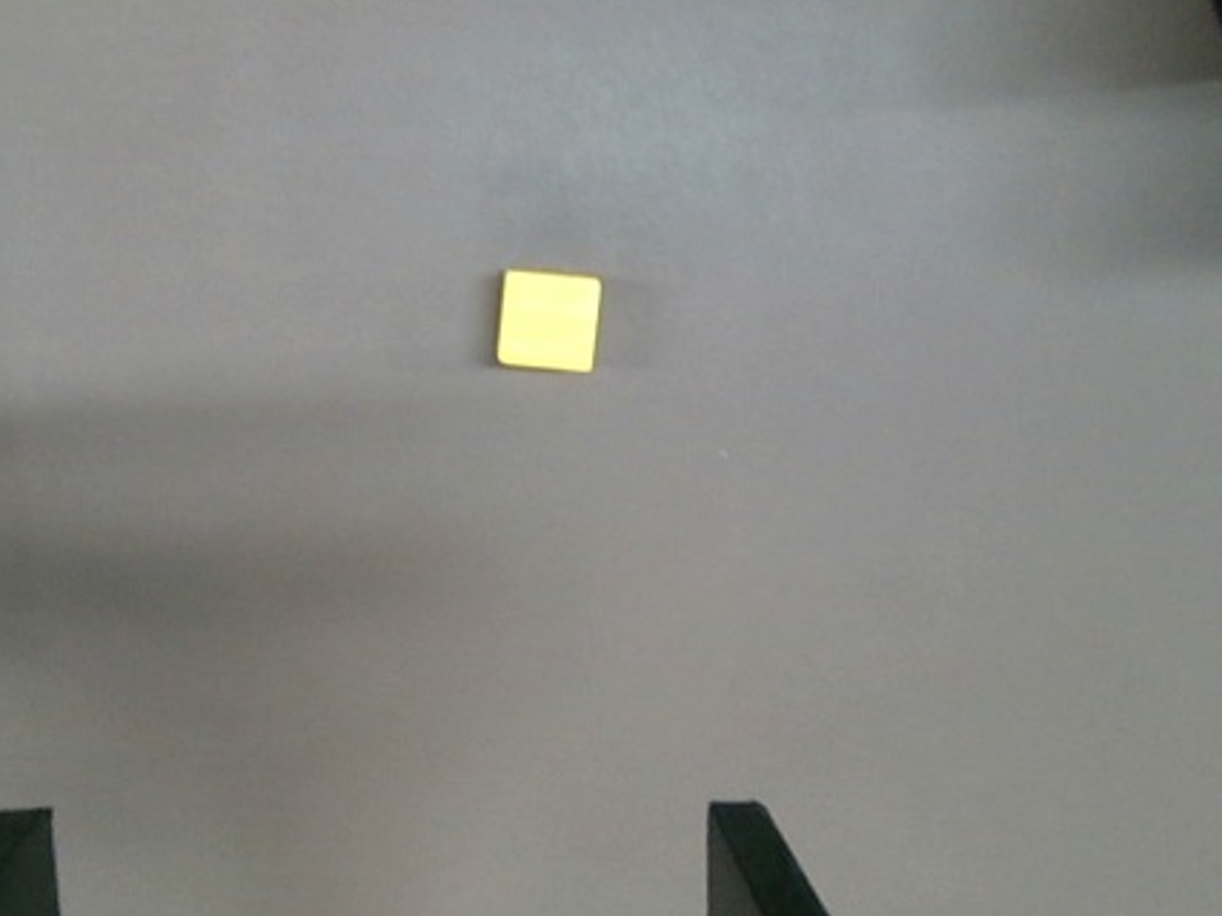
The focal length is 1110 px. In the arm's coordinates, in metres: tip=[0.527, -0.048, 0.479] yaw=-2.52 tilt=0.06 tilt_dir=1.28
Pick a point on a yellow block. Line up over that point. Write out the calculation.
Yellow block: pixel (548, 310)
Spot straight below the gripper: (470, 396)
Gap right in the picture ≈ 0.042 m
Gap up in the picture ≈ 0.052 m
Picture right, in the arm's axes = (cos(yaw), sin(yaw)) = (cos(-2.52), sin(-2.52)) = (-0.813, -0.582)
Picture up, in the arm's axes = (-sin(yaw), cos(yaw)) = (0.582, -0.813)
Move = gap right * picture right + gap up * picture up = 0.042 * (-0.813, -0.582) + 0.052 * (0.582, -0.813) = (-0.004, -0.067) m
Target = tip + move = (0.527, -0.048) + (-0.004, -0.067) = (0.523, -0.115) m
Distance to move = sqrt((-0.004)^2 + (-0.067)^2) = 0.067 m
Lined up to begin with (within 0.02 m)? 0.067 >= 0.02, so no
